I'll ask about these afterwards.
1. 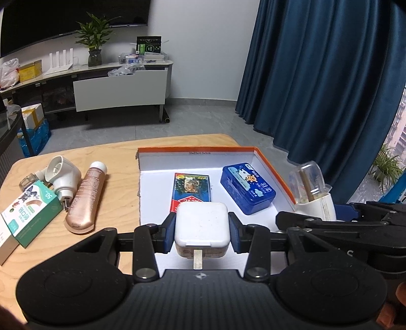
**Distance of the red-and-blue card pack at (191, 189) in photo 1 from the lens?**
~28.9 cm

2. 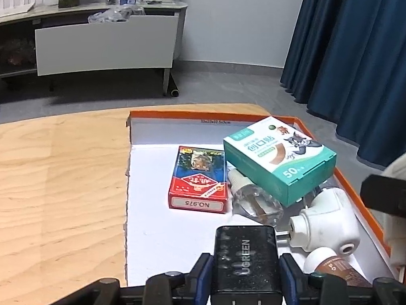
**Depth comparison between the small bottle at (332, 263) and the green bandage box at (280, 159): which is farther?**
the green bandage box

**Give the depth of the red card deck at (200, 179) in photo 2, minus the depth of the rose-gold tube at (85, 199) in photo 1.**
6.9 cm

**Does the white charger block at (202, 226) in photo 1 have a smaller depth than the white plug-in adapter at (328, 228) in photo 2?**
yep

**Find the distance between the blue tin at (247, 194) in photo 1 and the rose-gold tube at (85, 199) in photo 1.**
~24.3 cm

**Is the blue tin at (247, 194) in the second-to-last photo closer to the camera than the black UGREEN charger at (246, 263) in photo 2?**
nope

